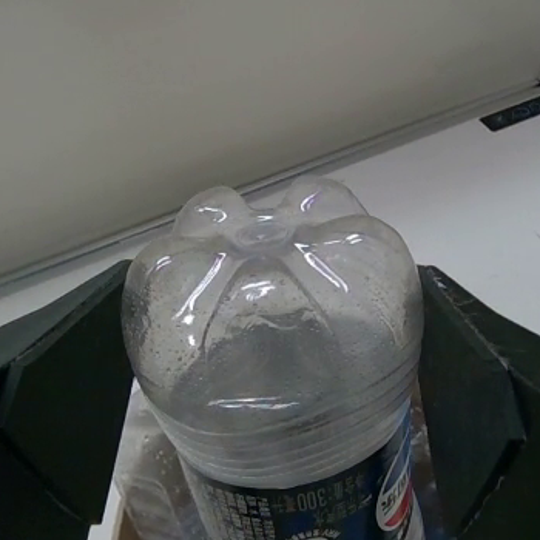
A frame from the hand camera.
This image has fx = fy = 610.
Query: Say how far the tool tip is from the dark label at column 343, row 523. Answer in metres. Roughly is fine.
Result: The distance from the fingertips to the dark label at column 343, row 523 is 0.06 metres.
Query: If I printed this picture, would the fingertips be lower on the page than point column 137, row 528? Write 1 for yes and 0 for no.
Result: 0.
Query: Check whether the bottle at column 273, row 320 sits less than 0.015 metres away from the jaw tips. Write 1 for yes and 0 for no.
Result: 0
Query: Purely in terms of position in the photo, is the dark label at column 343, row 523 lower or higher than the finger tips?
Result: The dark label at column 343, row 523 is lower in the photo.
